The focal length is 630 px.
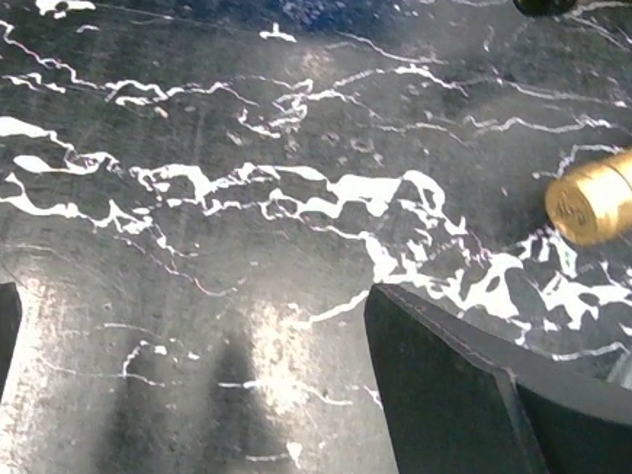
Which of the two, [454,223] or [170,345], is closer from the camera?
[170,345]

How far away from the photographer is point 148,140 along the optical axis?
0.881 ft

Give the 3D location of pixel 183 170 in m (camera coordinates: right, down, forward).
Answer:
(-0.058, -0.029, 0.269)

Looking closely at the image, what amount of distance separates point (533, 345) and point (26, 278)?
21.5 cm

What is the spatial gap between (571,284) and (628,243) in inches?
1.36

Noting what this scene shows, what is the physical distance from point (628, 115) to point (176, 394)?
0.246 metres

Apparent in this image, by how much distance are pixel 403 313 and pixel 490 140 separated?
0.198 m

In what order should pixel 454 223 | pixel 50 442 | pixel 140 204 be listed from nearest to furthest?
1. pixel 50 442
2. pixel 140 204
3. pixel 454 223

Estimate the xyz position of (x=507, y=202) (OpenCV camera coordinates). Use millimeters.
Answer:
(84, -16, 301)

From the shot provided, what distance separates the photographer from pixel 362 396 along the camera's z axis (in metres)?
0.267

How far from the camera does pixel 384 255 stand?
0.282 meters

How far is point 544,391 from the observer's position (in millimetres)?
87

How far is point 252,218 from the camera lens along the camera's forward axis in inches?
10.70

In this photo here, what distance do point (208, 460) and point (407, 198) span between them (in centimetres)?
14.0

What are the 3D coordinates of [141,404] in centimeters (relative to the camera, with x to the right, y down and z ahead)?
(-6.9, 6.7, 24.5)

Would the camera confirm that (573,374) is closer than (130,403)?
Yes

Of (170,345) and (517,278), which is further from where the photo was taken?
(517,278)

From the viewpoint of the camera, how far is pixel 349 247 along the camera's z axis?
0.279 metres

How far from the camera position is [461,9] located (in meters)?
0.319

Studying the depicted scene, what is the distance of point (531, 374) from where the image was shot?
0.095 metres

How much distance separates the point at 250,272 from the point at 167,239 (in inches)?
1.49

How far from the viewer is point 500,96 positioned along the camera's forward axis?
1.026ft

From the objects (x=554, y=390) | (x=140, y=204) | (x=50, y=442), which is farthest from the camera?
(x=140, y=204)
